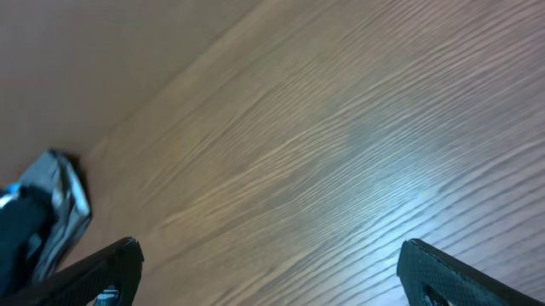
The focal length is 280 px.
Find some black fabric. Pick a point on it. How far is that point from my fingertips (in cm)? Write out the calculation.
Where the fingertips would meet: pixel (269, 253), depth ~ 9.5 cm
Black fabric: pixel (27, 219), depth ~ 59.9 cm
Ahead = object depth - fingertip depth = 59.9 - 9.5 = 50.4 cm
Right of the fingertips ~ -53.1 cm
Down from the fingertips ~ 11.4 cm
Distance = sqrt(ahead**2 + right**2 + down**2) = sqrt(50.4**2 + (-53.1)**2 + 11.4**2) = 74.1 cm
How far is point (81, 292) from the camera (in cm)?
6.6
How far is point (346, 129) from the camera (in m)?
0.388
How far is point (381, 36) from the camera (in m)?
0.414
